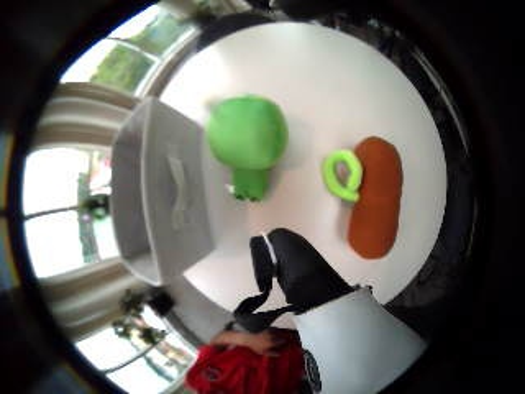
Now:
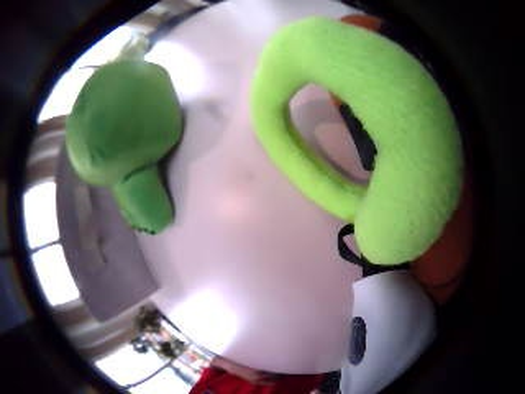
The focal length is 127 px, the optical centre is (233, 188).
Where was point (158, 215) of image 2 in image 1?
[262, 188]
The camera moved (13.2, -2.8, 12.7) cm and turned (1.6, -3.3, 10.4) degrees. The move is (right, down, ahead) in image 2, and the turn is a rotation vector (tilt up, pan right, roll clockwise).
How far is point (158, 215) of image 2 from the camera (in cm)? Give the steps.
Same point in image 1: (262, 188)
Lens distortion: too large to triangulate
Depth by eye ≈ 10.0 cm
